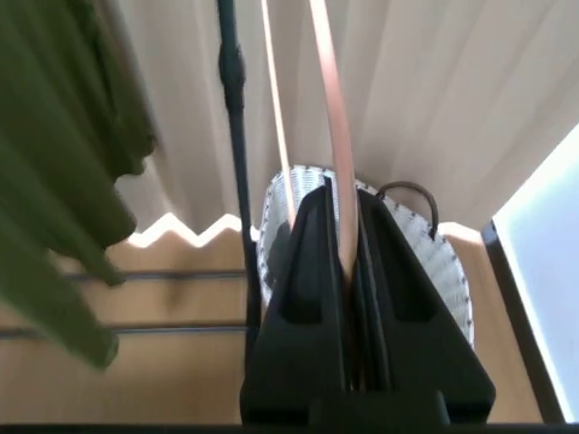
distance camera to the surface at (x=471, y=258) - 121 centimetres
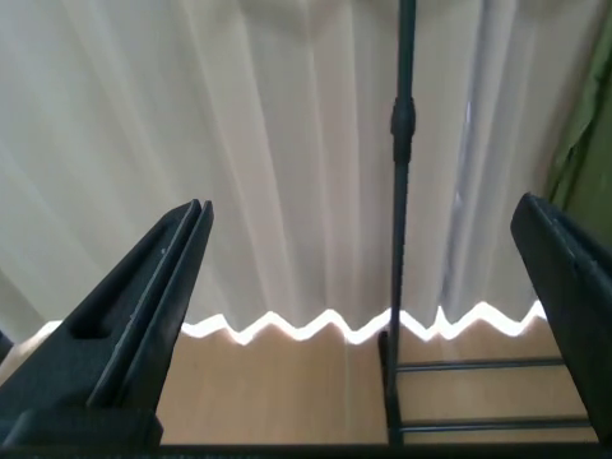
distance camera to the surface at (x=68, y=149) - 89 centimetres
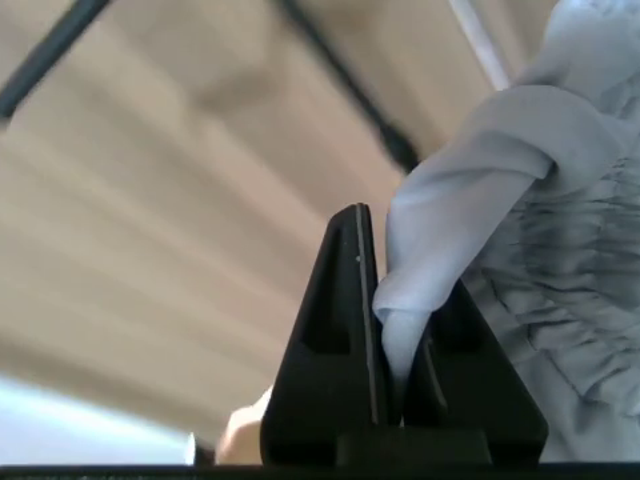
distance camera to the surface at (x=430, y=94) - 74 centimetres
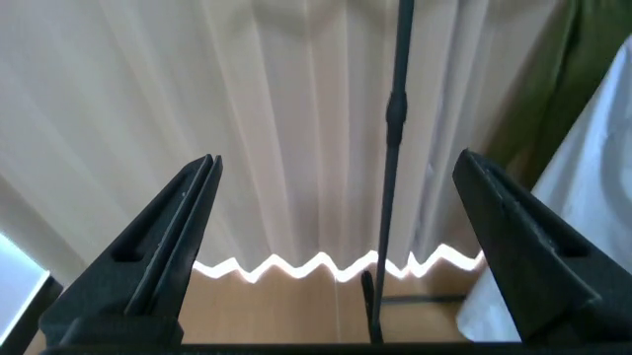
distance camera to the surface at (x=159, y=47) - 66 centimetres
